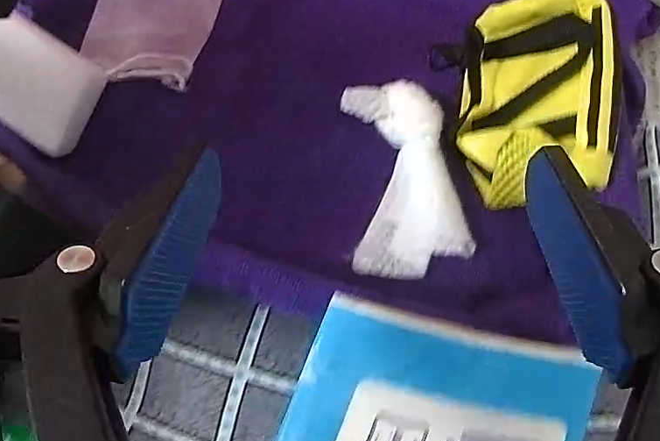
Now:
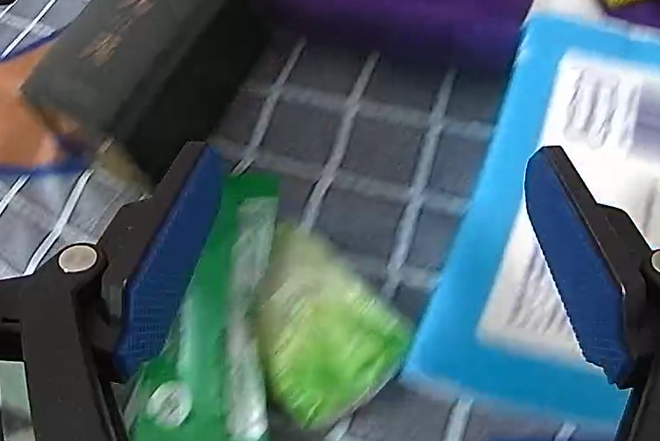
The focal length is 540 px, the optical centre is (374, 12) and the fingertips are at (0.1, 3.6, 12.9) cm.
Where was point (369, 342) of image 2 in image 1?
out of view
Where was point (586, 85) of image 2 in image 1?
[382, 431]
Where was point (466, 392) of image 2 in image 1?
out of view
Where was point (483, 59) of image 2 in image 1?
[295, 305]
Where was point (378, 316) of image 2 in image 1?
out of view
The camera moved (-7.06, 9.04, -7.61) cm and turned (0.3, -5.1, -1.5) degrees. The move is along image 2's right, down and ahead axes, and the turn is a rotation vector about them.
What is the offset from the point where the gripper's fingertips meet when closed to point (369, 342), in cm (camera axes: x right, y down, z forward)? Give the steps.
In image 1: out of view, so can't triangulate
Depth ≈ 16.7 cm
Right of the camera ≈ -0.2 cm
Down from the camera ≈ 11.7 cm
Offset = (right, down, depth) − fingertips = (-0.2, 11.7, 16.7) − (0.1, 3.6, 12.9) = (-0.3, 8.1, 3.8) cm
Between the fingers? no
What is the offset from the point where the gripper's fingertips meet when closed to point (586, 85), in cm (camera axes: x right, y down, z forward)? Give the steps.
In image 1: (382, 431)
Lens distortion: too large to triangulate
Depth ≈ 19.4 cm
Right of the camera ≈ 8.1 cm
Down from the camera ≈ 2.8 cm
Offset = (right, down, depth) − fingertips = (8.1, 2.8, 19.4) − (0.1, 3.6, 12.9) = (8.0, -0.8, 6.5) cm
Between the fingers? no
